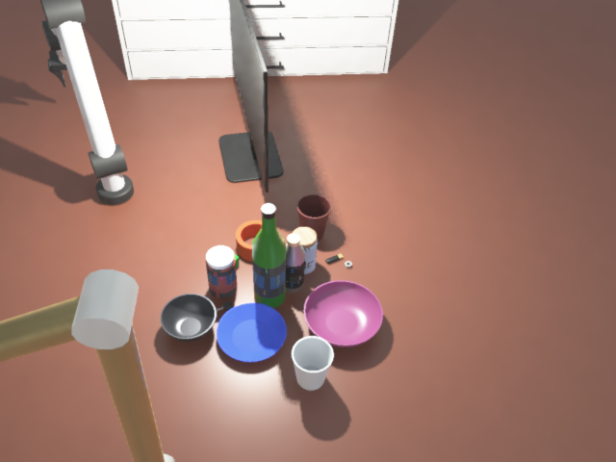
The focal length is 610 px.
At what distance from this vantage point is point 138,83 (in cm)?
209.0

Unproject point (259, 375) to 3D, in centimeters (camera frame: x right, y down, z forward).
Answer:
(-10.7, 31.9, 134.1)

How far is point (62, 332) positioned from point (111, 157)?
0.983 metres

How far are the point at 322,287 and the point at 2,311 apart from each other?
0.757 metres

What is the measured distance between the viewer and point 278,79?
214.0cm

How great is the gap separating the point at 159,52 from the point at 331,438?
1396 millimetres

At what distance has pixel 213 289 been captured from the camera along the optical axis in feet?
4.775

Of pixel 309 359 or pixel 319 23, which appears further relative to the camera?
pixel 319 23

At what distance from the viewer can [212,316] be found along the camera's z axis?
1411 mm

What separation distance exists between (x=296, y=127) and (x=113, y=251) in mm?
718

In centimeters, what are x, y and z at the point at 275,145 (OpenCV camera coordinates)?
(-9.9, -26.2, 187.2)

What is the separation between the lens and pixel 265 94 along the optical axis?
1.353 metres

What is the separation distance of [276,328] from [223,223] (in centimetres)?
37.6

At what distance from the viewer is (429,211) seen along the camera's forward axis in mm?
1716

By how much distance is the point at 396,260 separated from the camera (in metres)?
1.586

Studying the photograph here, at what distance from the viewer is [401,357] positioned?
1.387 m

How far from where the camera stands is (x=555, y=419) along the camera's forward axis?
1298mm

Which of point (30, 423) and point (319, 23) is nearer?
point (30, 423)

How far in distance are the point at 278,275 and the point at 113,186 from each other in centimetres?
58.2

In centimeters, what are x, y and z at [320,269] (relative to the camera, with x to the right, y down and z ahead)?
(3.3, 10.0, 155.4)
